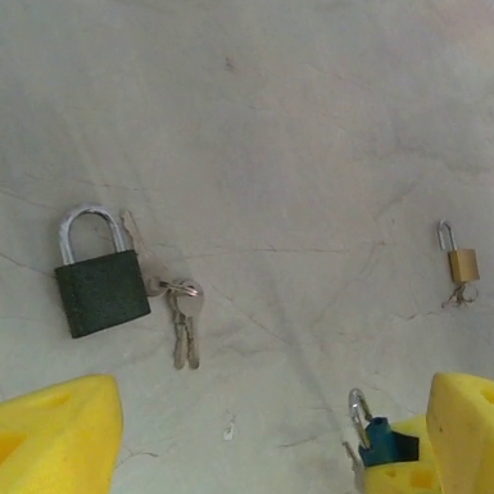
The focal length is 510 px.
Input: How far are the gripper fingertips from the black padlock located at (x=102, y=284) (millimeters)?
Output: Roughly 123 millimeters
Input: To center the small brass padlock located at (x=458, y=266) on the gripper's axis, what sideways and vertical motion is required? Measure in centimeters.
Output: Right by 14.2 centimeters and down by 13.0 centimeters
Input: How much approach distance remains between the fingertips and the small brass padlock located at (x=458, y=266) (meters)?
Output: Roughly 0.252 meters
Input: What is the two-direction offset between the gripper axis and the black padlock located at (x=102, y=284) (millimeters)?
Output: Left by 66 millimeters and down by 39 millimeters
